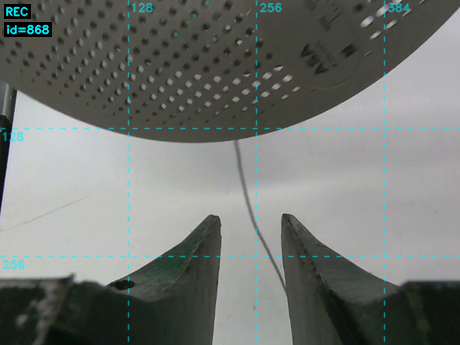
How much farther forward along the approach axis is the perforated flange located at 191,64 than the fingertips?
14 millimetres
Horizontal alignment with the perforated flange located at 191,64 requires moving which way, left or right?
left
